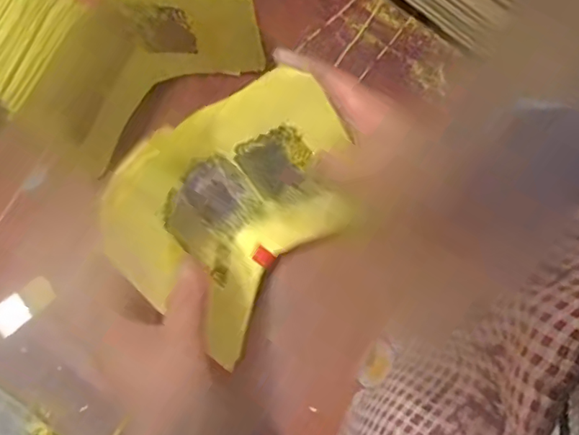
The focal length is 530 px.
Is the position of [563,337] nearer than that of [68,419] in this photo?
Yes

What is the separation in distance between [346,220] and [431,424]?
204mm

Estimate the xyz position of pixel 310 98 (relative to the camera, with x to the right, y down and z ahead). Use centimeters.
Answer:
(1.4, -7.7, 34.2)

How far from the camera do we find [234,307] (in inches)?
14.65

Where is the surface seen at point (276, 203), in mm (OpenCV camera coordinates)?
(-10, -11, 404)

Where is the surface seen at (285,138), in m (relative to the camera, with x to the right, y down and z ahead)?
(-0.003, -0.053, 0.358)

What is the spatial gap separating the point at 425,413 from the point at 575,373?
0.298ft

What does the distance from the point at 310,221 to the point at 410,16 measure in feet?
0.738

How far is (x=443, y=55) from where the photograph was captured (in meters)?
0.484

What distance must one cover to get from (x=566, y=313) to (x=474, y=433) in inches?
2.87

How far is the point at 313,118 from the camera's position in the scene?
0.348m

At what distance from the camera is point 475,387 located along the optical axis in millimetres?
231

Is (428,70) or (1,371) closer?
(1,371)

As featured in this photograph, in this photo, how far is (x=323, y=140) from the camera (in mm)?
355

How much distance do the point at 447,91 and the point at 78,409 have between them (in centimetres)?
40.6

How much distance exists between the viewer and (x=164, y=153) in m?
0.356

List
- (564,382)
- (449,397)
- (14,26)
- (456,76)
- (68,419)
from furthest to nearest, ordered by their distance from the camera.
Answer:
(456,76) > (68,419) > (14,26) > (449,397) > (564,382)

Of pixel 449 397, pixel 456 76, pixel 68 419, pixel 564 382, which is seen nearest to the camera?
pixel 564 382

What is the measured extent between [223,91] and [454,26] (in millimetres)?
210

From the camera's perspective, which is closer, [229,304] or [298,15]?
[229,304]

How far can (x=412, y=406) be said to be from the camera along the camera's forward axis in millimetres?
243

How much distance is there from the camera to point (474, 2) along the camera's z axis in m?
0.444

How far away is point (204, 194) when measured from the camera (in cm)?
39.1
